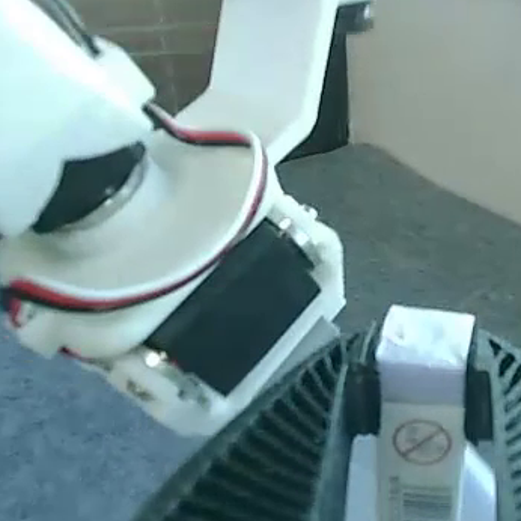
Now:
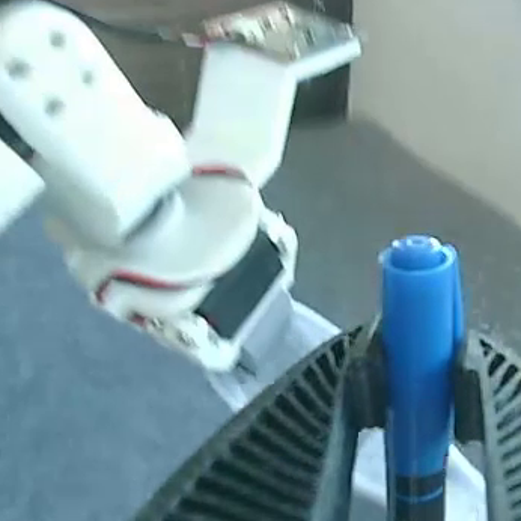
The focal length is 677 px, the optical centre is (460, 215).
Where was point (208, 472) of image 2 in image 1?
on the gripper
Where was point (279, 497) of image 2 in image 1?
on the gripper
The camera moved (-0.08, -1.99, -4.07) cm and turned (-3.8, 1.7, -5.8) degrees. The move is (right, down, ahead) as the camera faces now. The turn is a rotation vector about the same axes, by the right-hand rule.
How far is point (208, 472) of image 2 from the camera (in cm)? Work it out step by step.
In image 1: it moves with the camera, so can't triangulate
Estimated depth ≈ 8.8 cm
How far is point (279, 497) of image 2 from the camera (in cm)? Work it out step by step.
In image 1: it moves with the camera, so can't triangulate
Estimated depth ≈ 8.6 cm
